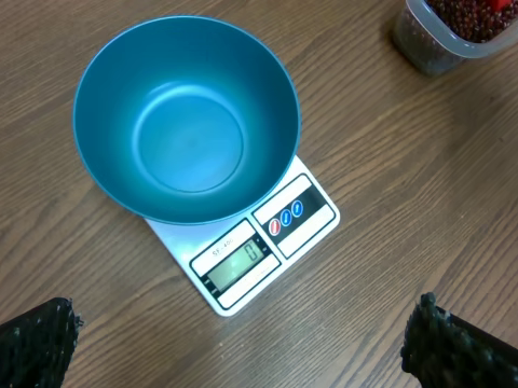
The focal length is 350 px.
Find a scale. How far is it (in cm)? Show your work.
Location: (232, 253)
Edges: (184, 272), (312, 177)
Size in the image = sqrt((312 - 184)**2 + (272 - 177)**2) = 159 px
Real size ~ 15.1 cm
Distance = focal length * real size / size in the image = 350 * 15.1 / 159 = 33.2 cm
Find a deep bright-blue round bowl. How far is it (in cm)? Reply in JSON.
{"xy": [187, 114], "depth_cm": 32.7}
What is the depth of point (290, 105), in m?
0.28
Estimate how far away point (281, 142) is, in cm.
29.1
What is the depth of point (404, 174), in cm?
38.2
